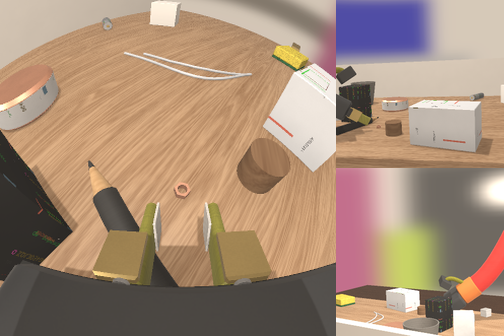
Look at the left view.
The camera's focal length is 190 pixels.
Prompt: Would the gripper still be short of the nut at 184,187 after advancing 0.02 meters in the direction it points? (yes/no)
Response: yes

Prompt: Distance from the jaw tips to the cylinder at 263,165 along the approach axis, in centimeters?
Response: 2.8 centimeters

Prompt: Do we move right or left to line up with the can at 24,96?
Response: left

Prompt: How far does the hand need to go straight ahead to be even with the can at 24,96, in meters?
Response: 0.054 meters

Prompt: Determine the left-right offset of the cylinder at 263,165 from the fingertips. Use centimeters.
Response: 5.4 centimeters right

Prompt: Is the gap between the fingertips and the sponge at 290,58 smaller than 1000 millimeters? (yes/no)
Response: yes

